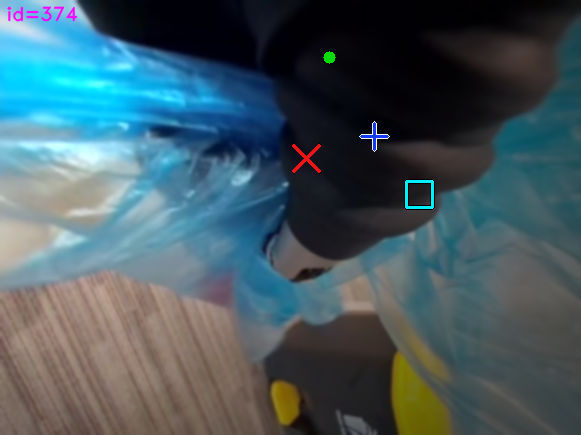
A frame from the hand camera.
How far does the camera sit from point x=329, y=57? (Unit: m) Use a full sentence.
Point x=329, y=57 appears at a camera distance of 0.046 metres.
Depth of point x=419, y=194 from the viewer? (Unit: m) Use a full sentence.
The camera sees point x=419, y=194 at a depth of 0.076 metres.
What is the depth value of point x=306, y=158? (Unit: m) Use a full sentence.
The distance between the lens and point x=306, y=158 is 0.079 metres.
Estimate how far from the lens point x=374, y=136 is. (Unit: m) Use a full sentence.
The z-distance from the camera to point x=374, y=136 is 0.062 metres.
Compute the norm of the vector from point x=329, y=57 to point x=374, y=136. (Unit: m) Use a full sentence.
The distance from point x=329, y=57 to point x=374, y=136 is 0.022 metres.
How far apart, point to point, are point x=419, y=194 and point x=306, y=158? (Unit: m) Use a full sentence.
As the crow flies, point x=419, y=194 to point x=306, y=158 is 0.033 metres.
